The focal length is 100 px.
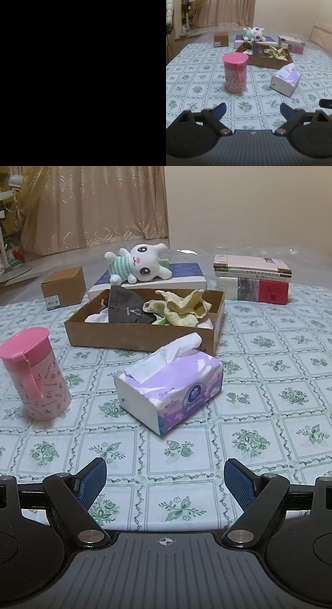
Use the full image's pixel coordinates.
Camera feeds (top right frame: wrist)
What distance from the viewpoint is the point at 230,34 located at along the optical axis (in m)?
1.096

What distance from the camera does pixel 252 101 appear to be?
0.346m

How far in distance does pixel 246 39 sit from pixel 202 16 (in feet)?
6.268

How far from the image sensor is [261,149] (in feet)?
0.143

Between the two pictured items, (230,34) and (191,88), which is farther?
(230,34)

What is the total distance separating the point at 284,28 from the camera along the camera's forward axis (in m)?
1.403

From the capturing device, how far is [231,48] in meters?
0.718

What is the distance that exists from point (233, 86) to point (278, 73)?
181mm

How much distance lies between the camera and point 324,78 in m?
0.488

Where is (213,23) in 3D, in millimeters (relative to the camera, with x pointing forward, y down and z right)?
(1817, -1401, -866)

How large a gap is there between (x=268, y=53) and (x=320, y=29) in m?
1.599

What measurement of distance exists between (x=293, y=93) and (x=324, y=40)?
158.6 cm

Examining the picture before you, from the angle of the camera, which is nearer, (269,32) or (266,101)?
(266,101)

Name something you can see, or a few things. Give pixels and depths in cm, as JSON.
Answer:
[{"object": "pink lidded cup", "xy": [235, 72], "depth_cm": 31.4}, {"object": "table", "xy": [185, 61], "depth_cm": 53.6}]

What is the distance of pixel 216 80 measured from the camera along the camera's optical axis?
0.420 metres

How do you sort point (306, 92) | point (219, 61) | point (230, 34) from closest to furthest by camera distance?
point (306, 92) → point (219, 61) → point (230, 34)

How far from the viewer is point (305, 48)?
907mm

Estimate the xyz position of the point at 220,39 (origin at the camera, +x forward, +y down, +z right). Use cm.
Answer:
(69.5, -35.1, -23.7)
